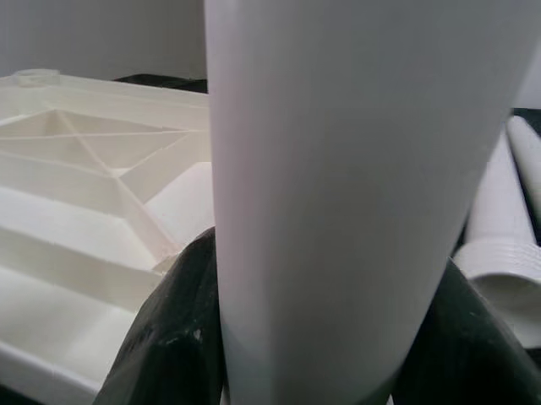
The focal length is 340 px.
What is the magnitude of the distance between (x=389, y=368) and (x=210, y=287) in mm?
34

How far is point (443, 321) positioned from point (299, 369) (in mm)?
25

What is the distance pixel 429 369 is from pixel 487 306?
0.048 feet

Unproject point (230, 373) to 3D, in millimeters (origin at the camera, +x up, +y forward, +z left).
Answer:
(-33, 64, 8)

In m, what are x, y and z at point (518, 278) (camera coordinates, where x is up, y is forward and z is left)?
(-0.038, 0.157, -0.114)

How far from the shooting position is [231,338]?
60 mm

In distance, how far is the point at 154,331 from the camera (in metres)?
0.055

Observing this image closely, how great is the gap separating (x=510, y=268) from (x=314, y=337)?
144mm

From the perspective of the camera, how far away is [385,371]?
0.058m

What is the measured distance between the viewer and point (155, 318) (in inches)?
2.22

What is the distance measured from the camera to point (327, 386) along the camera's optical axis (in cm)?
5.7

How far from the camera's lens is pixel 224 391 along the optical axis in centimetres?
6.7

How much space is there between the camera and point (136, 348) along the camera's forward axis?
0.182 feet

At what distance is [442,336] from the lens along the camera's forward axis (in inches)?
2.16

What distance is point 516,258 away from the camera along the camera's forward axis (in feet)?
0.516

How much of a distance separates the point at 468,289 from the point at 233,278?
1.62 inches

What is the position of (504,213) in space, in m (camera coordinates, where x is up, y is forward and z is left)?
(-0.009, 0.196, -0.135)
